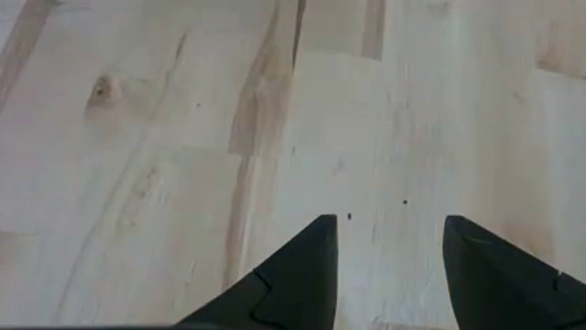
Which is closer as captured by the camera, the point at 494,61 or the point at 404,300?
the point at 404,300

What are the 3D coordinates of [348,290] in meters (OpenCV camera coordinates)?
(0.023, 0.051, 0.185)

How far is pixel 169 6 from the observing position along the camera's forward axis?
236 millimetres

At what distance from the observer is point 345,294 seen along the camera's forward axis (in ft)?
0.605

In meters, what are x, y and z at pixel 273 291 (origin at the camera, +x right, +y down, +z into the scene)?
(-0.003, 0.019, 0.069)

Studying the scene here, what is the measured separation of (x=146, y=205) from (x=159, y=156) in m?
0.022

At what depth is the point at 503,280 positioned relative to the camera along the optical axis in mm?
70

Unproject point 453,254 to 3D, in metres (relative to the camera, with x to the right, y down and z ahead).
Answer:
(0.034, 0.019, 0.094)

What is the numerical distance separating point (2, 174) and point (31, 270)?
0.043 meters

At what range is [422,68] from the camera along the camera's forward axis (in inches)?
8.99

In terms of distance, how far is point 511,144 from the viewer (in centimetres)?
21.4

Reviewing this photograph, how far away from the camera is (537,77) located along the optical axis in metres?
0.230

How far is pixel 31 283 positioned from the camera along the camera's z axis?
183 millimetres

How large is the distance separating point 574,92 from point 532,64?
0.089ft

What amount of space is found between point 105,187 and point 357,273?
4.36 inches

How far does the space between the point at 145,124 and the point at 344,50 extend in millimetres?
102

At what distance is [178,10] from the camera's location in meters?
0.235

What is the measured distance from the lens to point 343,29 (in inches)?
9.26

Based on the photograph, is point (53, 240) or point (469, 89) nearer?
point (53, 240)

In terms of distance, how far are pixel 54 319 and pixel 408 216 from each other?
0.144 meters

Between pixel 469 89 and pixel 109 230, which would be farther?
pixel 469 89
